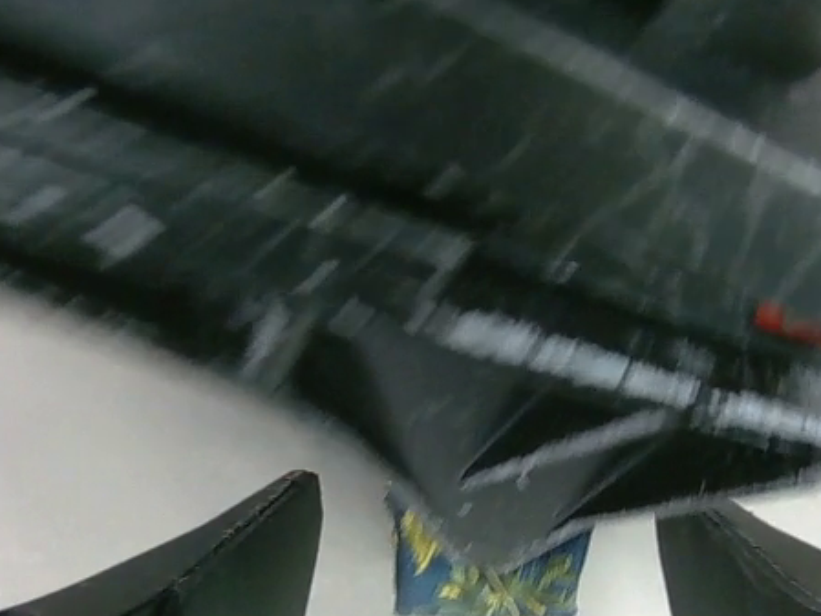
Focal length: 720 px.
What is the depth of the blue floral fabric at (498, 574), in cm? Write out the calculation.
Real size: about 4.0 cm
Endpoints: (396, 556), (576, 588)
Size in the image = sqrt((576 - 396)^2 + (588 - 556)^2) = 183 px
Distance from the camera = focal length * real size / size in the image = 720 * 4.0 / 183 = 15.7 cm
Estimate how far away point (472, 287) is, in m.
0.054
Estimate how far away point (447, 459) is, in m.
0.102
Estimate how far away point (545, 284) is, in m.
0.056
